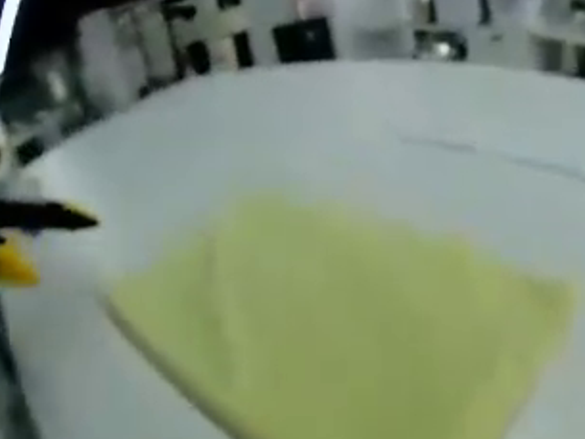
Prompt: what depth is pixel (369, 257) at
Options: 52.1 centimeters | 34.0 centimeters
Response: 34.0 centimeters

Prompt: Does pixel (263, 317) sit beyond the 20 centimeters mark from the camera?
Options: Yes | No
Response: Yes

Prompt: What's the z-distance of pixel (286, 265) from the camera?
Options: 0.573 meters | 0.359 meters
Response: 0.359 meters

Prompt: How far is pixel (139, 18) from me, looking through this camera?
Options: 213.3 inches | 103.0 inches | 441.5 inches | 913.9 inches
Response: 213.3 inches

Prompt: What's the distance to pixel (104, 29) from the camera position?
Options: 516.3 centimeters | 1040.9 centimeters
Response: 516.3 centimeters

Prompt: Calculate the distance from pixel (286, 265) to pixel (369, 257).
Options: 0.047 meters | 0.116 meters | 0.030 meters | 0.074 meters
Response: 0.074 meters

